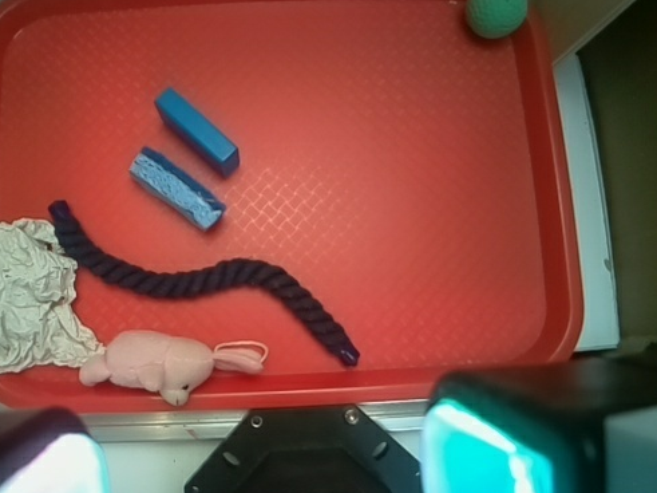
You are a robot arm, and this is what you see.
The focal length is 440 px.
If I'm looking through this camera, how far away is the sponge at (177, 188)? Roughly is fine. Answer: Approximately 28 cm.
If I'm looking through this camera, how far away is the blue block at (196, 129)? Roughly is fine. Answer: Approximately 28 cm.
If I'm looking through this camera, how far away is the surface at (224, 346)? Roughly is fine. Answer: Approximately 28 cm.
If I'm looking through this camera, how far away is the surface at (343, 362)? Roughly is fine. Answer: Approximately 29 cm.
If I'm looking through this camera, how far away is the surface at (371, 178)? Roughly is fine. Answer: Approximately 31 cm.
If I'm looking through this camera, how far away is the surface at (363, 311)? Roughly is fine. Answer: Approximately 30 cm.
